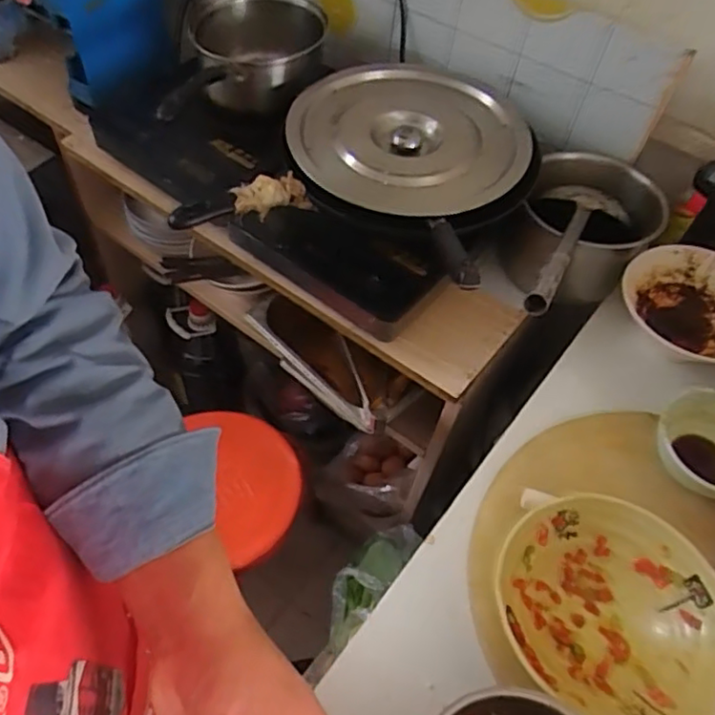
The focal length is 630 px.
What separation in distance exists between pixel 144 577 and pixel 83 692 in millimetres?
72

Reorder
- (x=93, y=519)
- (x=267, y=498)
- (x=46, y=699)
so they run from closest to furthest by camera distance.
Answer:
(x=46, y=699) < (x=93, y=519) < (x=267, y=498)

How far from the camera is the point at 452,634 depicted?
1.882 ft

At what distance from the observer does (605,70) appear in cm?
74.8

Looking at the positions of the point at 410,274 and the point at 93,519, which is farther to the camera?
the point at 410,274

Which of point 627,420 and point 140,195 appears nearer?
point 627,420

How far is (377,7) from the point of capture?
0.86 m

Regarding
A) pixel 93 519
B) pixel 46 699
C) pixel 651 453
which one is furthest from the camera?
pixel 651 453

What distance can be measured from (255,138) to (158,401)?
22.57 inches

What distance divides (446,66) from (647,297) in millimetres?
395

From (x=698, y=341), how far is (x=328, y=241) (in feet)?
1.51

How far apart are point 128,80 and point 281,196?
0.51 m

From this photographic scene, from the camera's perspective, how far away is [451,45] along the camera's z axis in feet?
2.77

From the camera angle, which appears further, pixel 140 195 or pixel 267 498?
pixel 267 498

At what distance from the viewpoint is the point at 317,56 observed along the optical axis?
2.723 ft

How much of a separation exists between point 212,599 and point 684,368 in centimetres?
63.3

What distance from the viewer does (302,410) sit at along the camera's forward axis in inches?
48.36

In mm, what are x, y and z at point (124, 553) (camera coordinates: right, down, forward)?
(-124, 104, 317)

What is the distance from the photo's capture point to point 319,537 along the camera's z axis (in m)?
1.33

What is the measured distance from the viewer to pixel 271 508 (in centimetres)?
96.7

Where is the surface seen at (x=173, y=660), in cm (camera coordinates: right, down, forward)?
(-9.3, 15.2, 30.0)

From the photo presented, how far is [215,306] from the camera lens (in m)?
1.01

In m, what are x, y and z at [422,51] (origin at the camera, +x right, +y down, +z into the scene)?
(0.081, -0.407, 0.869)
